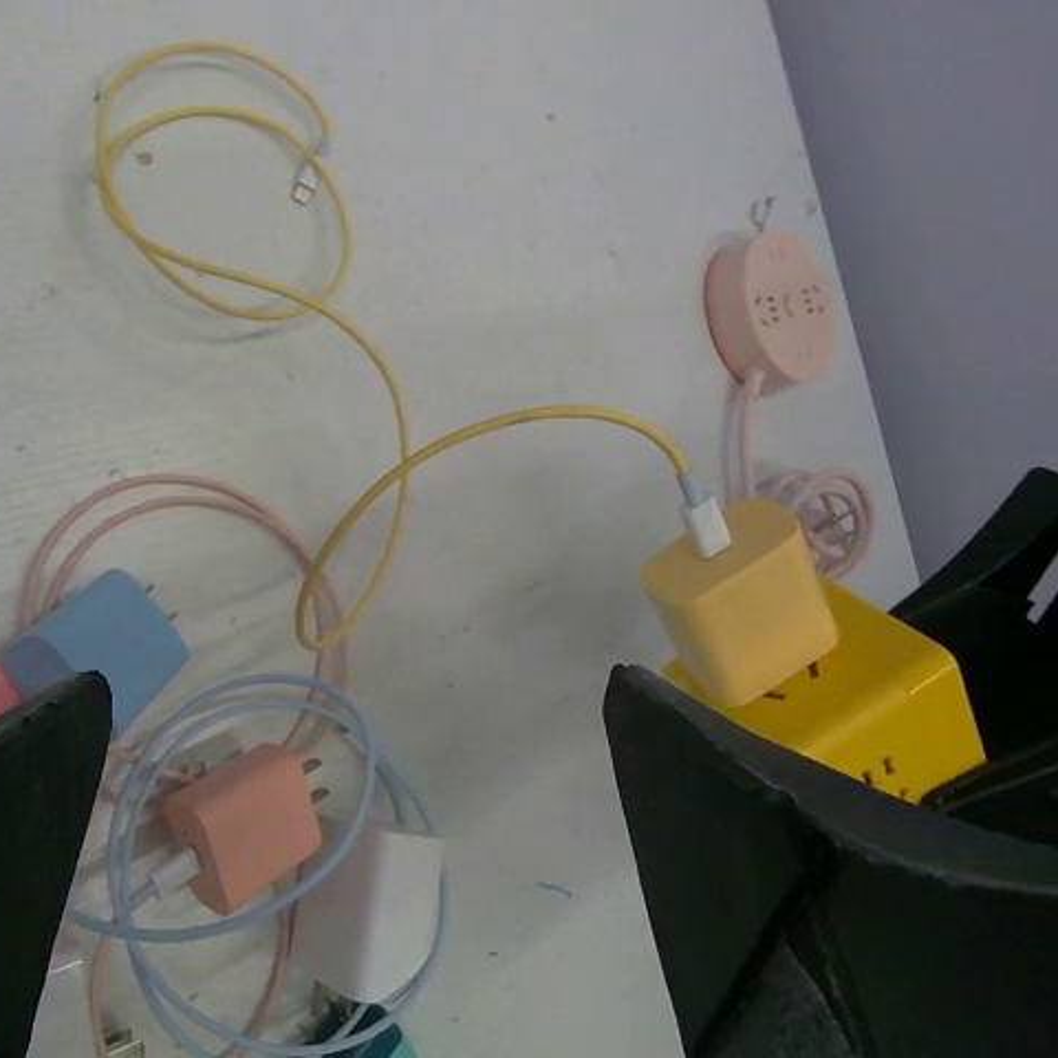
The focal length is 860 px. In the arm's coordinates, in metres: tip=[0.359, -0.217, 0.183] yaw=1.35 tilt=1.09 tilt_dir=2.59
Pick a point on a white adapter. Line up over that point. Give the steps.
White adapter: at (364, 926)
Where the gripper would land: (120, 672)
Offset right in the image ≈ 0.081 m
Offset up in the image ≈ -0.085 m
Image right, in the arm's axes = (cos(yaw), sin(yaw)) = (cos(1.35), sin(1.35)) = (0.219, 0.976)
Image up, in the arm's axes = (-sin(yaw), cos(yaw)) = (-0.976, 0.219)
Move = offset right × image right + offset up × image up = 0.081 × (0.219, 0.976) + (-0.085) × (-0.976, 0.219) = (0.101, 0.060) m
New position = tip + move = (0.359, -0.217) + (0.101, 0.060) = (0.460, -0.157) m
Distance to move = √(0.101² + 0.060²) = 0.117 m
Lined up to begin with (within 0.02 m)? 0.117 ≥ 0.02, so no
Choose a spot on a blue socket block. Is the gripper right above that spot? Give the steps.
Blue socket block: at (111, 629)
Where the gripper would land: (120, 672)
Offset right in the image ≈ -0.003 m
Offset up in the image ≈ 0.014 m
Image right, in the arm's axes = (cos(yaw), sin(yaw)) = (cos(1.35), sin(1.35)) = (0.219, 0.976)
Image up, in the arm's axes = (-sin(yaw), cos(yaw)) = (-0.976, 0.219)
Move = offset right × image right + offset up × image up = -0.003 × (0.219, 0.976) + 0.014 × (-0.976, 0.219) = (-0.014, 0.000) m
New position = tip + move = (0.359, -0.217) + (-0.014, 0.000) = (0.345, -0.217) m
Distance to move = √((-0.014)² + 0.000²) = 0.014 m
Lined up (within 0.02 m)? 0.014 < 0.02, so yes
